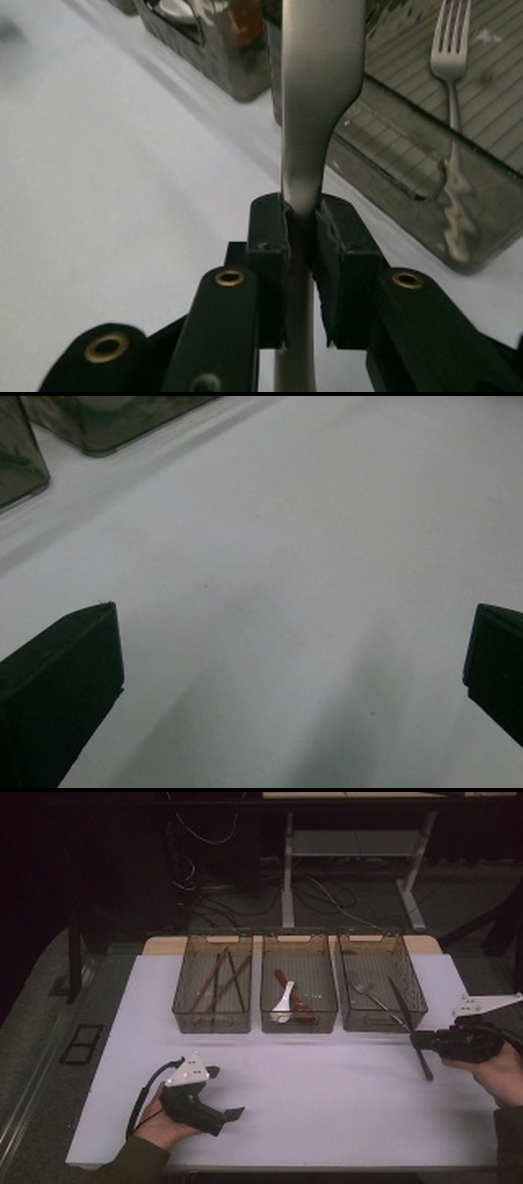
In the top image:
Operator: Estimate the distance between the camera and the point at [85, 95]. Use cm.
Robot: approximately 28.1 centimeters
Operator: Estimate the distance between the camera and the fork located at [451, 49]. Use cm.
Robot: approximately 24.7 centimeters
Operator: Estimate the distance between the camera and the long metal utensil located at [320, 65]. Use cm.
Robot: approximately 8.2 centimeters
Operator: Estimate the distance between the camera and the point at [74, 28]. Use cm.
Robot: approximately 33.9 centimeters
